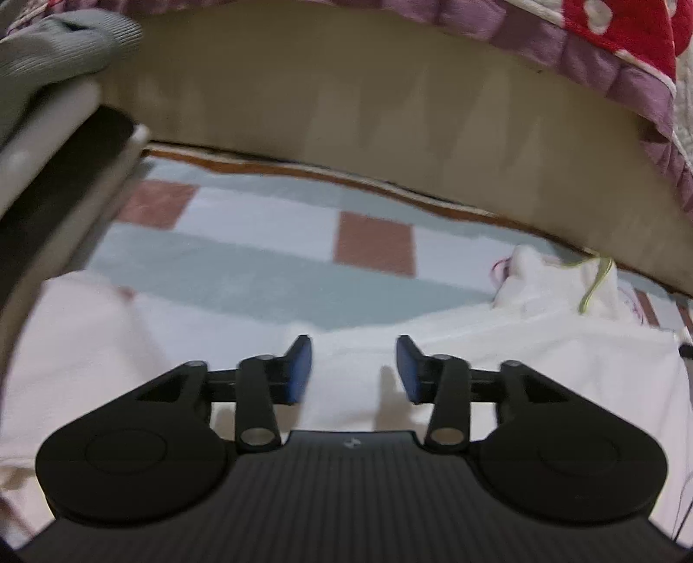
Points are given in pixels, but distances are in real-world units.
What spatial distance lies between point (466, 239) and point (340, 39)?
23.6cm

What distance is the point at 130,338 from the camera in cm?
16.4

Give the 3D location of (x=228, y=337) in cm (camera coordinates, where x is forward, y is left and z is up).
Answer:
(18.4, 7.3, -3.7)

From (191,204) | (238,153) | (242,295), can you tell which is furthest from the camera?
(238,153)

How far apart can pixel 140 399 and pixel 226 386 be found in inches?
1.13

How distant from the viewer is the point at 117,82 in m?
0.261

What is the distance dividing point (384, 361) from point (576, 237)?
39.6cm

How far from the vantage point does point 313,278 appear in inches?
9.13

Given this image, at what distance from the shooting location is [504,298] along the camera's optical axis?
0.766 ft

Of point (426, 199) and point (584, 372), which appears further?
point (426, 199)

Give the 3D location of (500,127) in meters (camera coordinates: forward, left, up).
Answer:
(0.303, -0.168, 0.165)

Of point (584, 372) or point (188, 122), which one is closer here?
point (584, 372)

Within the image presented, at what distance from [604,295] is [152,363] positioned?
40.2 cm

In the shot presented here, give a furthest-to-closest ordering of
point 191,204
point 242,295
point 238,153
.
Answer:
point 238,153 > point 191,204 > point 242,295

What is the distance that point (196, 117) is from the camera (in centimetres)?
30.8

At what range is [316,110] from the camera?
30.9 cm

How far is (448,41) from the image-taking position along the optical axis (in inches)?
9.56

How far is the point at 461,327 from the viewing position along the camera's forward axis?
20.9cm

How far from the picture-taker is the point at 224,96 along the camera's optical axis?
11.60 inches

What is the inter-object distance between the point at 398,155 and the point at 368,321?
0.702 feet

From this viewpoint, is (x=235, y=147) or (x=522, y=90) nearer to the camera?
(x=522, y=90)

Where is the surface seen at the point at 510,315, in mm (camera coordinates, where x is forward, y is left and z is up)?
(220, -121, -29)

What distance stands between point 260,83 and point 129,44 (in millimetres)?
179
